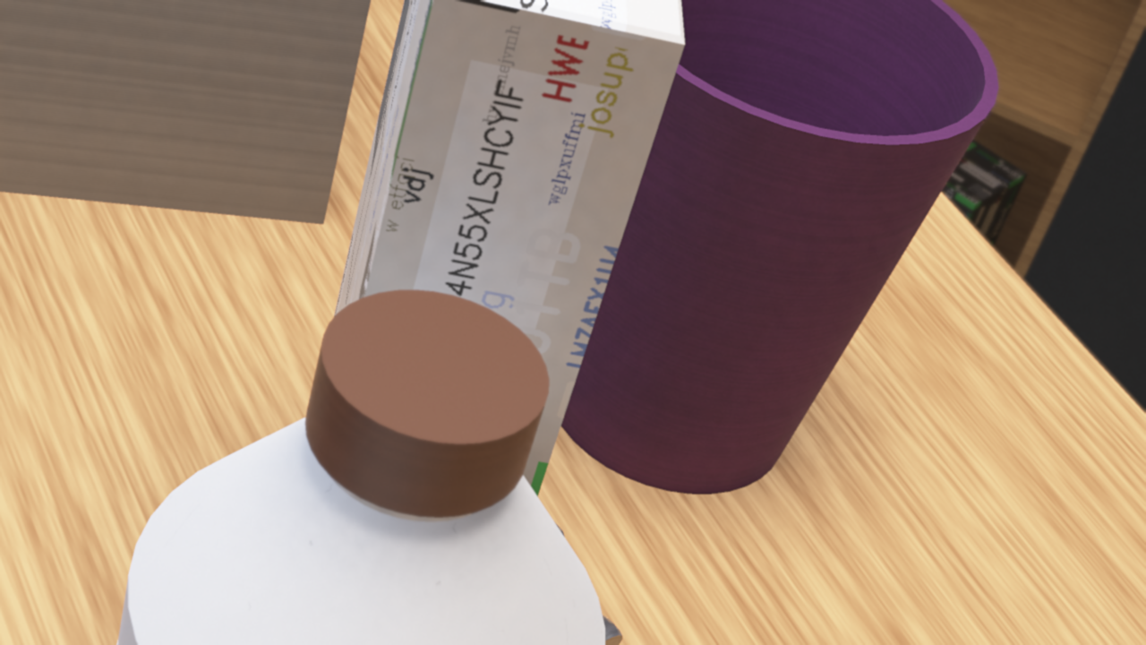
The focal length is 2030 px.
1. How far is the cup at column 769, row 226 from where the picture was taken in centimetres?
42.2 cm
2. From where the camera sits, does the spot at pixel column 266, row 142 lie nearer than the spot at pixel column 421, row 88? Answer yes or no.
no
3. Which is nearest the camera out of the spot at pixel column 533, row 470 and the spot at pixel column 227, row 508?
the spot at pixel column 227, row 508
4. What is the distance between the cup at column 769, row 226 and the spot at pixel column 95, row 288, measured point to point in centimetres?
16.9 cm
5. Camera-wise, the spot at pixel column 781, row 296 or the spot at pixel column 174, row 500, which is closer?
the spot at pixel column 174, row 500
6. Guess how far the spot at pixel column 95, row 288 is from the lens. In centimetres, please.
48.8 cm
